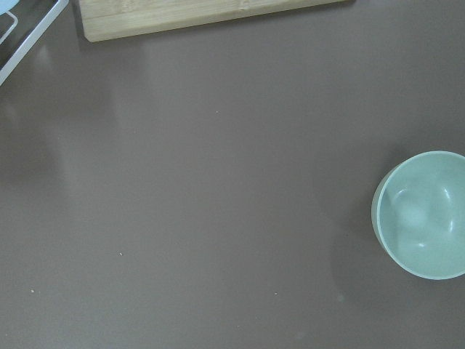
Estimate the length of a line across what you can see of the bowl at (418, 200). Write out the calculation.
Actual span ~ 12.5 cm
Opposite edges: (418, 155), (418, 275)
Span in the image = 275 - 155 = 120 px
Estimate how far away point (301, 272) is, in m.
0.399
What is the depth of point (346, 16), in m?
0.408
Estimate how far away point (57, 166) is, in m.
0.390
